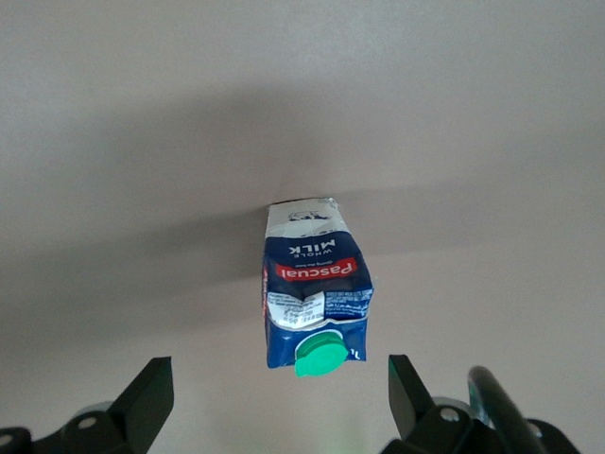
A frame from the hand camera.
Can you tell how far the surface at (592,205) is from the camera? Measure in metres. Somewhere near 0.422 m.
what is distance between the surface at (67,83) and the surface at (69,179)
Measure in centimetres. It comes to 9.6 cm.
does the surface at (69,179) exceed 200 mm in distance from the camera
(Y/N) Y
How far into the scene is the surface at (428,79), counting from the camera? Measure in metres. Roughly 0.359 m from the viewpoint.
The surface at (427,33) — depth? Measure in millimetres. It's 342 mm away.
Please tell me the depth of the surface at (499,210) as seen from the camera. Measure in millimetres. Somewhere near 419 mm.
